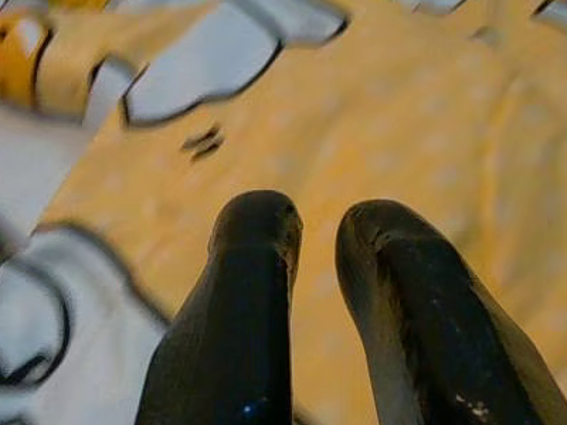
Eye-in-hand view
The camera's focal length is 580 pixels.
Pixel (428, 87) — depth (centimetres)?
30.0 cm

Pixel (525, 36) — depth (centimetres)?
42.7 cm

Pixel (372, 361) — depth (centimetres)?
9.2 cm

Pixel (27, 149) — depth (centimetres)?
39.8 cm

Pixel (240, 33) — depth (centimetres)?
35.9 cm

